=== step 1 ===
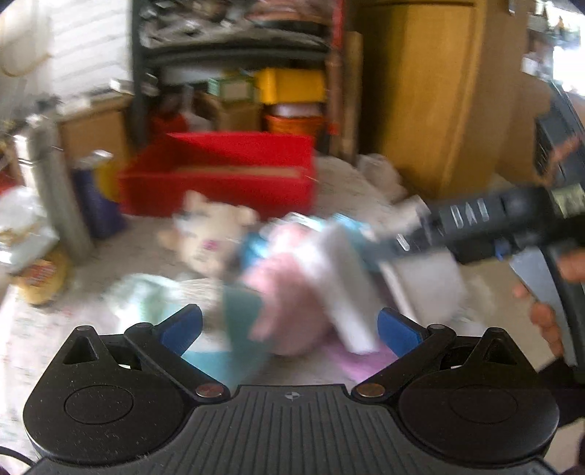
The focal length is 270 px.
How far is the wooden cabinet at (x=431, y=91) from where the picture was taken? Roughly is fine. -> Maybe 623 millimeters.
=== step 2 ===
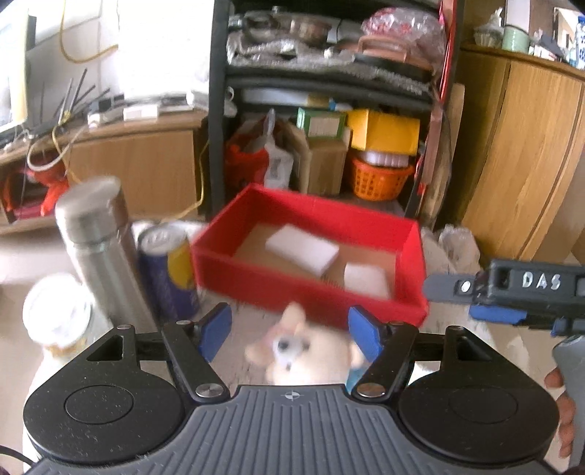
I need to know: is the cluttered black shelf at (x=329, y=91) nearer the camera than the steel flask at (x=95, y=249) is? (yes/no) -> No
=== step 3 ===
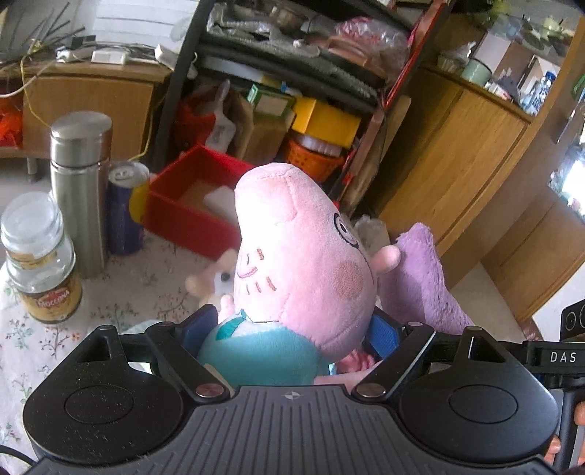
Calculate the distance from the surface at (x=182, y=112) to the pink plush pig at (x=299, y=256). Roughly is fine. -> About 677 millimeters, straight-line.
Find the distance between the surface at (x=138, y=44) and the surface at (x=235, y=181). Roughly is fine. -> 603 millimeters
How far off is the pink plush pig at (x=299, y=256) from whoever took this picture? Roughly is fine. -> 110 millimeters.
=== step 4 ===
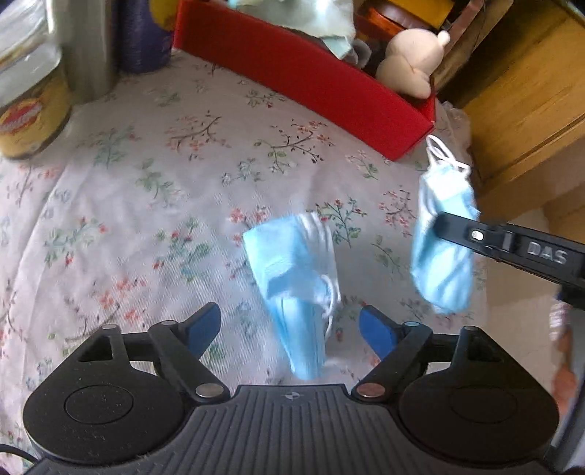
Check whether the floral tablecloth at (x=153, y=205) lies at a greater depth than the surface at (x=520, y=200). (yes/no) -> No
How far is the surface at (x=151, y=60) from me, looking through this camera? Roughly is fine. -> 184 millimeters from the camera.
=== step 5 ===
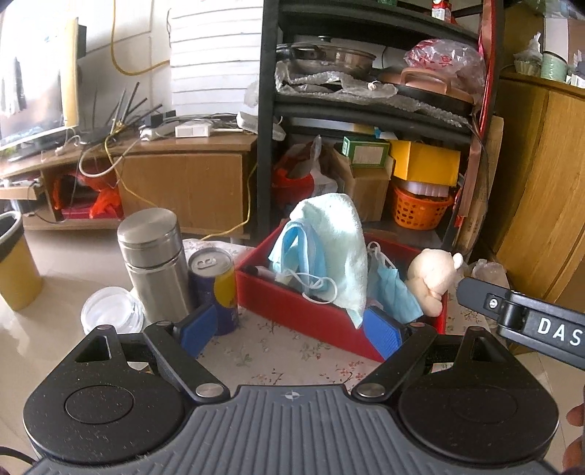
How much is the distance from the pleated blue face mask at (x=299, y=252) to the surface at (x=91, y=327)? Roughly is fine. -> The distance is about 246 millimeters.
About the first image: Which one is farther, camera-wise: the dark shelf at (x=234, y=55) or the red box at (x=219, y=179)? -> The dark shelf sits farther back.
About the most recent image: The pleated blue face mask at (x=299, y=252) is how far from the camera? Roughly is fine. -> The pleated blue face mask at (x=299, y=252) sits about 334 millimeters away.
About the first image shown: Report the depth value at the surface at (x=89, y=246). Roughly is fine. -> The depth is 283 millimeters.
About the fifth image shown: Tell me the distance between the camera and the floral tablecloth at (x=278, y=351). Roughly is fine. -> Somewhere near 337 millimeters.
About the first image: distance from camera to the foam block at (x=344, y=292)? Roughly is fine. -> The foam block at (x=344, y=292) sits about 182 millimeters away.
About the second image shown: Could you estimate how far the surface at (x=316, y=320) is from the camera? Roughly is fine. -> It's about 316 millimeters away.
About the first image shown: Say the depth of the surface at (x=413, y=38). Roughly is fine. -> It's about 605 millimeters away.
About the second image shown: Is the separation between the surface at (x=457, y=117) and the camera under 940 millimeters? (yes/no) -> Yes
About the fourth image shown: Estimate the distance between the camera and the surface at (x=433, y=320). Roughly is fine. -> About 228 millimeters.
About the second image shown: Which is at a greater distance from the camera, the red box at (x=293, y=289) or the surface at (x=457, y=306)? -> My answer is the surface at (x=457, y=306).
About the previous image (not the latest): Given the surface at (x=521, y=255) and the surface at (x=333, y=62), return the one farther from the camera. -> That's the surface at (x=333, y=62).
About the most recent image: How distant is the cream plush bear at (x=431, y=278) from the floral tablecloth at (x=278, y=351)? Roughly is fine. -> Estimated: 220 millimeters.
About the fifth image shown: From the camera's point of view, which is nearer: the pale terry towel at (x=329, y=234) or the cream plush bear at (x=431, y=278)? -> The cream plush bear is closer to the camera.
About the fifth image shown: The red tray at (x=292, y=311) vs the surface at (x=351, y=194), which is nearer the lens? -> The nearer one is the red tray at (x=292, y=311).
